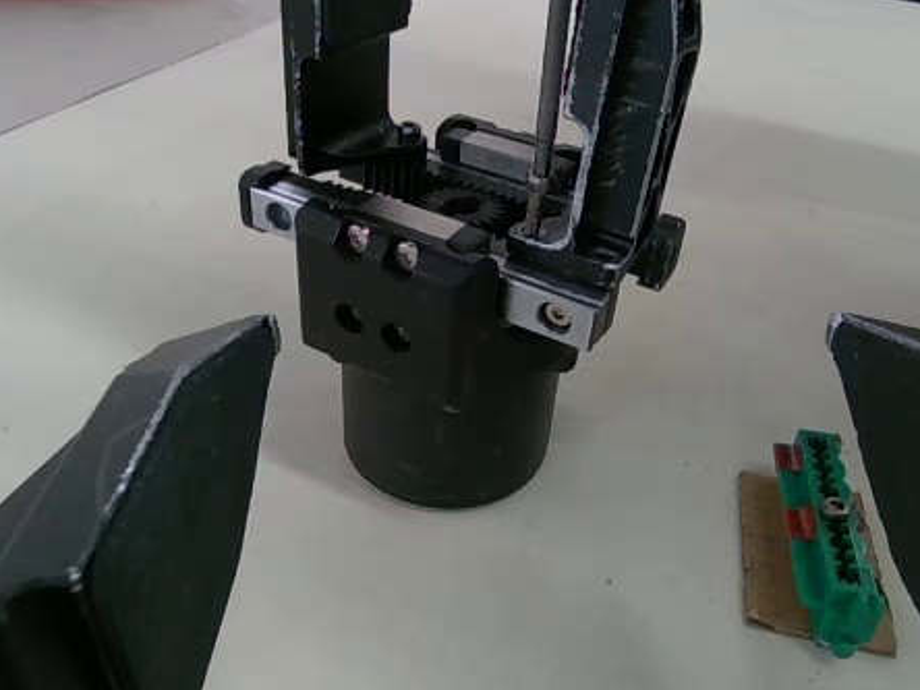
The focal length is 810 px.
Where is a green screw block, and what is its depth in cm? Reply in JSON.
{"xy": [840, 593], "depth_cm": 14.2}
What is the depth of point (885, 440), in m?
0.087
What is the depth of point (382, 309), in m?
0.135
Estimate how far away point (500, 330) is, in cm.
13.8
